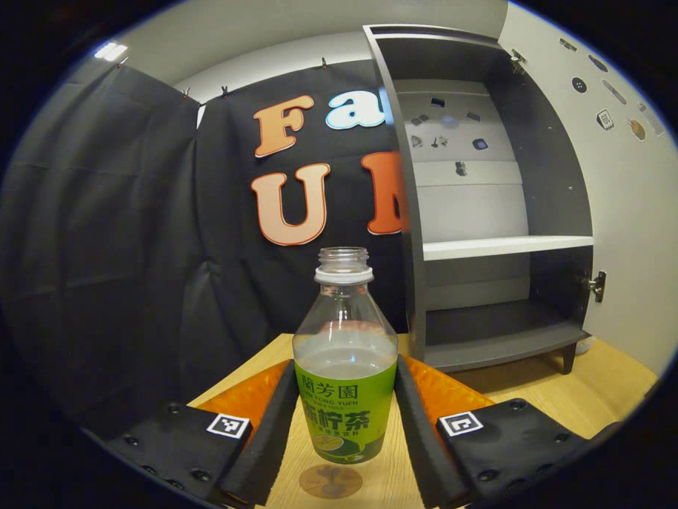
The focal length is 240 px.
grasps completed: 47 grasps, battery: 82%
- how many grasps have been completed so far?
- 47 grasps have been completed so far.
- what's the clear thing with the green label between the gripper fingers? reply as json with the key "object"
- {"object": "bottle"}
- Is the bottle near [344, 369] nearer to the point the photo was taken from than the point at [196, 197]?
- yes
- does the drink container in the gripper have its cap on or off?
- the cap is off, so the top is open.
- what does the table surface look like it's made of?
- it looks like it's made of light-coloured wood.
